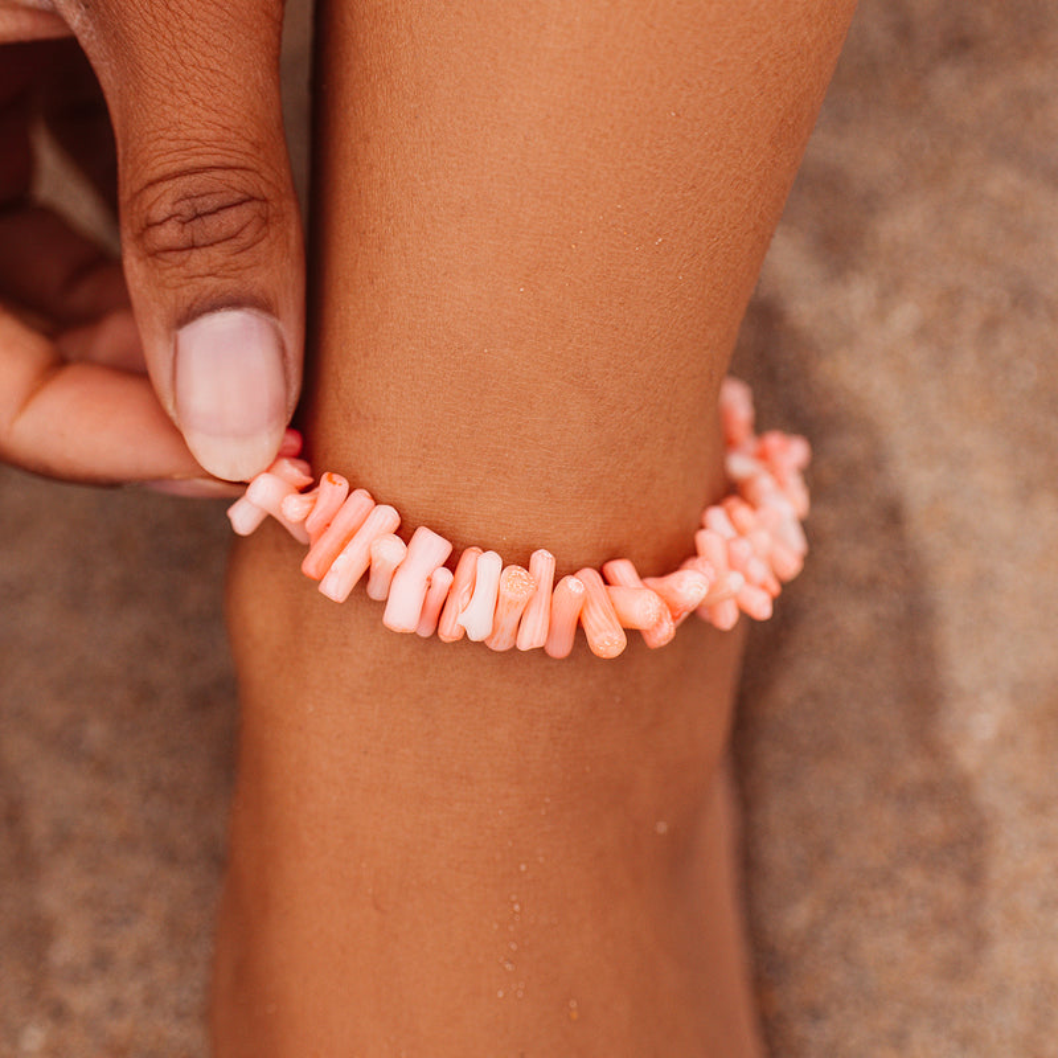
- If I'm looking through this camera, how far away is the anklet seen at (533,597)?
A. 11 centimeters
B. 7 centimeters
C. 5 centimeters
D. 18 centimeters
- D
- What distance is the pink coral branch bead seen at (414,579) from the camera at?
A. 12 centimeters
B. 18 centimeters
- B
